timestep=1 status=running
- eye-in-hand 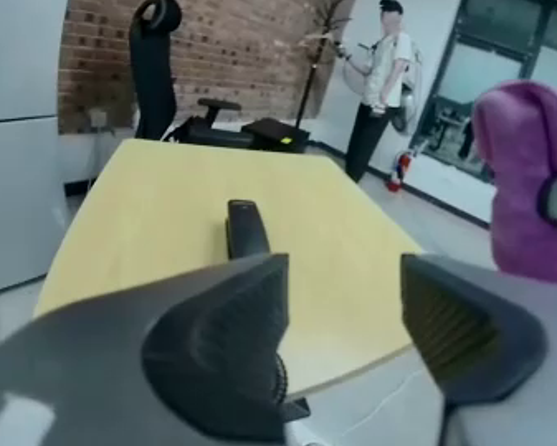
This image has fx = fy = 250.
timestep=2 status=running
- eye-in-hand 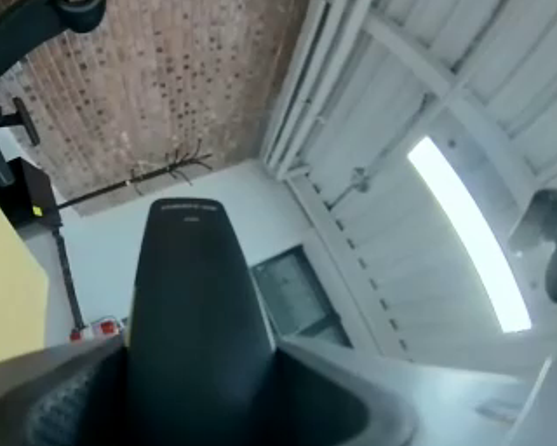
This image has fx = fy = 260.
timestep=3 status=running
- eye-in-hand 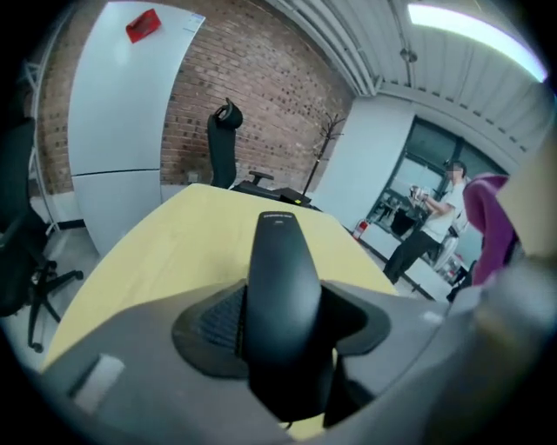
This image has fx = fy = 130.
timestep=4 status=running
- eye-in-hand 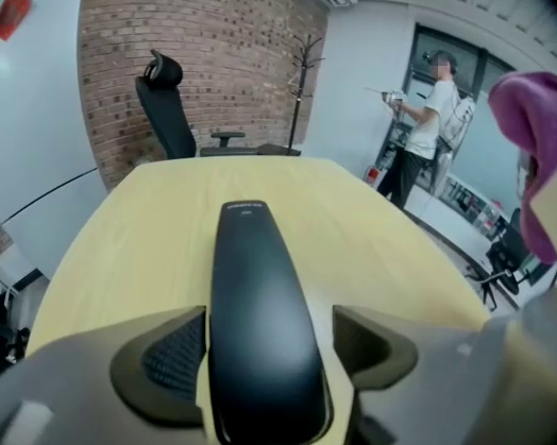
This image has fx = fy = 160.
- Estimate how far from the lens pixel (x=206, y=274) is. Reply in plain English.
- That's 13.9 cm.
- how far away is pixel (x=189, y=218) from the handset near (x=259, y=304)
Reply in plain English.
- Estimated: 16.5 cm.
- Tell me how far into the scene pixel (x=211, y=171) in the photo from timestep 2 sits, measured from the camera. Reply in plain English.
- It's 285.3 cm away.
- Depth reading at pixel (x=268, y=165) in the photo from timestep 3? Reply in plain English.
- Roughly 162.0 cm.
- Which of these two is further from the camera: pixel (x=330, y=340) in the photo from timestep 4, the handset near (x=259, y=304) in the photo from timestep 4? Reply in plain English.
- The more distant is pixel (x=330, y=340) in the photo from timestep 4.
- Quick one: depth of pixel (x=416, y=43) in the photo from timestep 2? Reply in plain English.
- The camera is 142.7 cm from pixel (x=416, y=43) in the photo from timestep 2.
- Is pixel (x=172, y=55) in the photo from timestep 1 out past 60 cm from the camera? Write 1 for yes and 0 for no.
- 1
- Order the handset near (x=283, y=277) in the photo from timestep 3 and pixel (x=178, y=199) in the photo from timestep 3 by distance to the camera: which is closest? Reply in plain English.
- The closer one is the handset near (x=283, y=277) in the photo from timestep 3.
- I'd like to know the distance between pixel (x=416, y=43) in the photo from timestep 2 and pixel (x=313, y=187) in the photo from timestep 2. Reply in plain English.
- About 178.9 cm.
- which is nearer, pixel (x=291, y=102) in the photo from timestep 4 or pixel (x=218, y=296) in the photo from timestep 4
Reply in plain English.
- That would be pixel (x=218, y=296) in the photo from timestep 4.
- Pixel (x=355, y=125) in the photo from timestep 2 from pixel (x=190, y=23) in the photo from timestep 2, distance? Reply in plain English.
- About 150.9 cm apart.
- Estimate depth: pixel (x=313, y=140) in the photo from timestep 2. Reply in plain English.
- Roughly 271.0 cm from the viewpoint.
